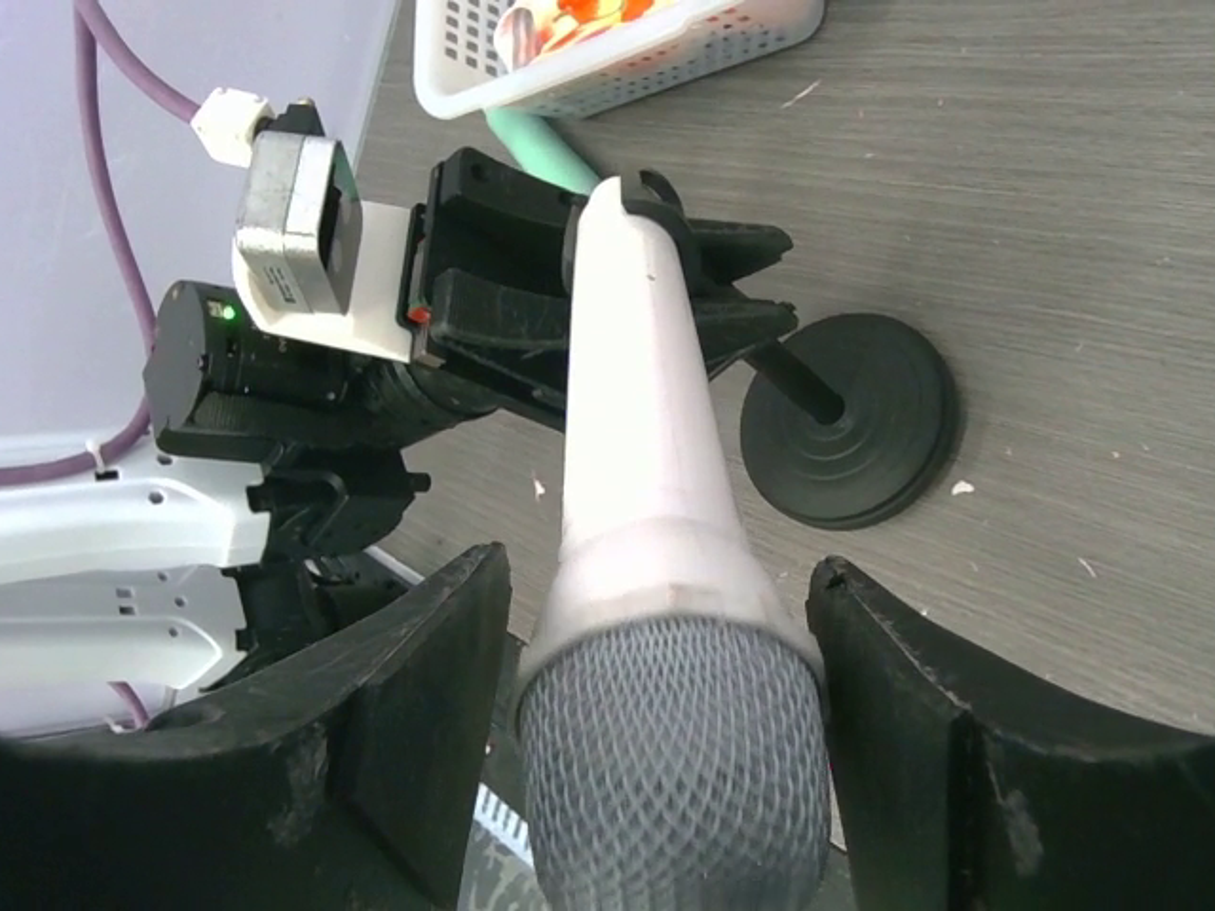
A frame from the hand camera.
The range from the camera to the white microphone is 10.4 cm.
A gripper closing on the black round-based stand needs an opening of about 11.2 cm.
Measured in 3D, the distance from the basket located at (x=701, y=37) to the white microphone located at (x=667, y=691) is 40.8 cm.
